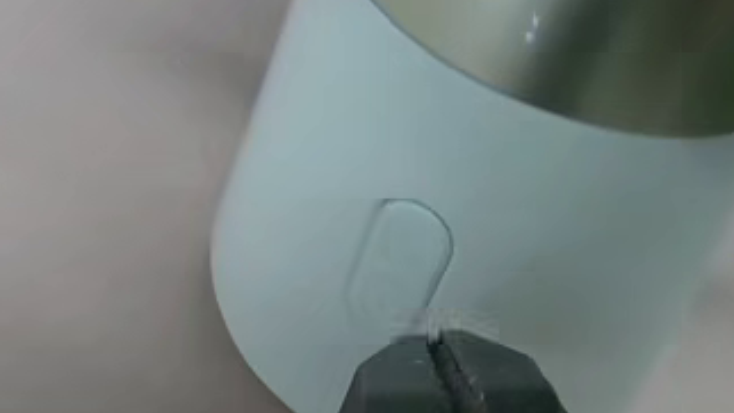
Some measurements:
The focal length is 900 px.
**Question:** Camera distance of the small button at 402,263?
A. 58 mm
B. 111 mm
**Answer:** B

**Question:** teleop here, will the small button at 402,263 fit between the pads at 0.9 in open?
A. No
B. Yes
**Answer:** B

